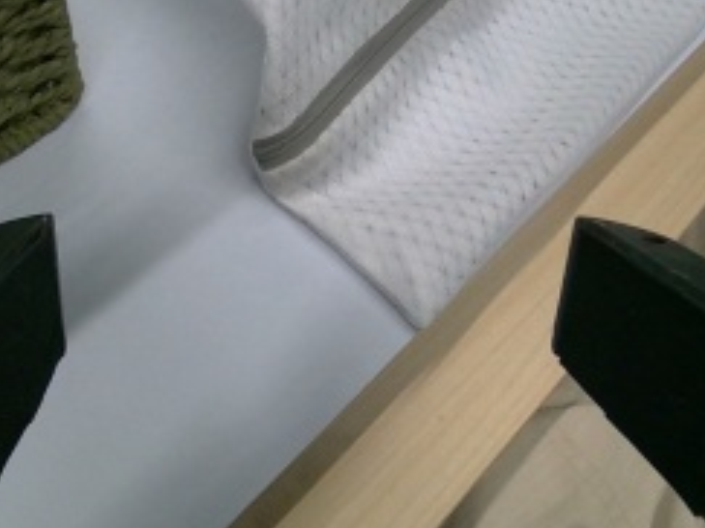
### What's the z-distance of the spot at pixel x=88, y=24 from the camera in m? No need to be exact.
0.21 m.

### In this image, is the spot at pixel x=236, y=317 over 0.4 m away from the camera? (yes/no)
No.

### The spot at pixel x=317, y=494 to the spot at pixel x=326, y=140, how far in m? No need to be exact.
0.11 m.

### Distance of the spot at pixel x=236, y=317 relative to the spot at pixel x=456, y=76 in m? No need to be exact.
0.12 m.

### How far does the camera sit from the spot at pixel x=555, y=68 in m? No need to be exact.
0.25 m.

